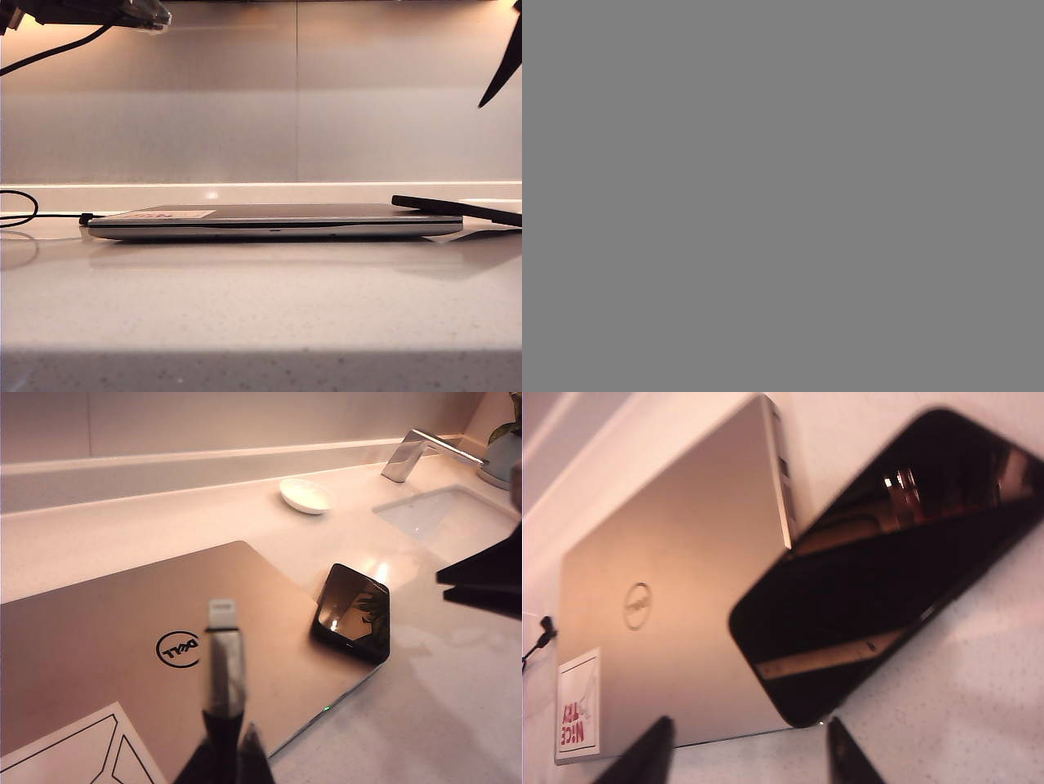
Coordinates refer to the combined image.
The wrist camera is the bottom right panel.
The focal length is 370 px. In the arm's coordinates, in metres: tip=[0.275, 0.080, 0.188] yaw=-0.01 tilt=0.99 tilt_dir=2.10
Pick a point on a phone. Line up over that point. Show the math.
Phone: pixel (889, 555)
Where the gripper would land: (914, 712)
Gap right in the picture: about 0.000 m
Gap up in the picture: about 0.073 m
Picture right, in the arm's axes = (cos(yaw), sin(yaw)) = (cos(-0.01), sin(-0.01)) = (1.000, -0.010)
Picture up, in the arm's axes = (-sin(yaw), cos(yaw)) = (0.010, 1.000)
Move = gap right * picture right + gap up * picture up = 0.000 * (1.000, -0.010) + 0.073 * (0.010, 1.000) = (0.001, 0.073) m
New position = tip + move = (0.275, 0.080) + (0.001, 0.073) = (0.276, 0.153) m
Distance to move = sqrt(0.001^2 + 0.073^2) = 0.073 m
Lined up already (within 0.02 m)? 0.073 >= 0.02, so no
